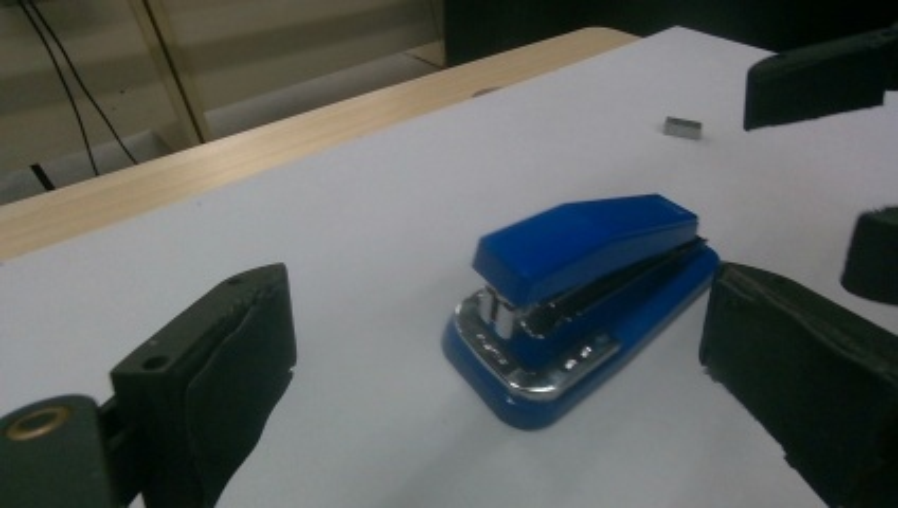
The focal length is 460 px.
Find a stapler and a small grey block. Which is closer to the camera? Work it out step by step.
Stapler: at (596, 269), depth ~ 15.9 cm
Small grey block: at (680, 128), depth ~ 31.6 cm
Comparison: 15.9 < 31.6
Answer: stapler
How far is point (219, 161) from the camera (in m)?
0.33
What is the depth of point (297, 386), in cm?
17.6
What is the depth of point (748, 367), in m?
0.07
